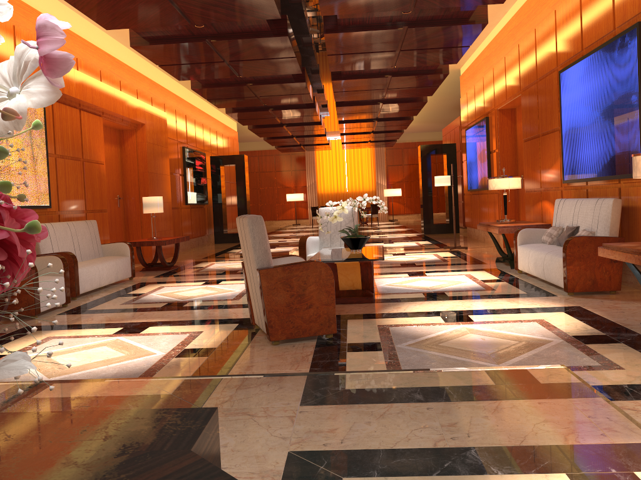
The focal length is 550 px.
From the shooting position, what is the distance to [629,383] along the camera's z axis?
2.93 meters

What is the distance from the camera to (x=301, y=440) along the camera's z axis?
0.68m

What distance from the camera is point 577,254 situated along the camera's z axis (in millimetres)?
5375

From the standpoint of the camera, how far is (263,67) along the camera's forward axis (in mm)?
9065

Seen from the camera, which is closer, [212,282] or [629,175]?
[629,175]

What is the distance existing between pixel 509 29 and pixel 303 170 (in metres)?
18.2

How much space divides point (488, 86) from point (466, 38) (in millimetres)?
3239

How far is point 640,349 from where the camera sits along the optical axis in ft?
11.6

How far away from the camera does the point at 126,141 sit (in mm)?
10876

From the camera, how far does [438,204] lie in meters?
26.9

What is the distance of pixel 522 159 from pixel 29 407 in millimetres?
10340

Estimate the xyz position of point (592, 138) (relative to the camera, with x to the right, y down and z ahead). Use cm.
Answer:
(308, -90, 628)

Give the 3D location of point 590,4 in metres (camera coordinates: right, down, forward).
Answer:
(3.06, -2.42, 6.28)

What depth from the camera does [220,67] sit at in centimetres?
893

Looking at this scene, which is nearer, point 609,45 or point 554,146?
point 609,45

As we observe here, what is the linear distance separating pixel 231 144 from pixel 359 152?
9.02m

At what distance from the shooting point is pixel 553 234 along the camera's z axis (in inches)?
259

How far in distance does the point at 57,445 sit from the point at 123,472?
5.4 inches

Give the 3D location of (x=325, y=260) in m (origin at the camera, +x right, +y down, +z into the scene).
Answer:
(0.04, 0.40, 5.13)

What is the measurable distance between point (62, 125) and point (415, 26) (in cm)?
516

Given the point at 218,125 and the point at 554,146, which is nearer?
the point at 554,146

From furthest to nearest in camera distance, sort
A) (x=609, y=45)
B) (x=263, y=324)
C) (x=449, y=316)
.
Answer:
(x=609, y=45) → (x=449, y=316) → (x=263, y=324)

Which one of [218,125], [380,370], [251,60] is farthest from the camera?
[218,125]
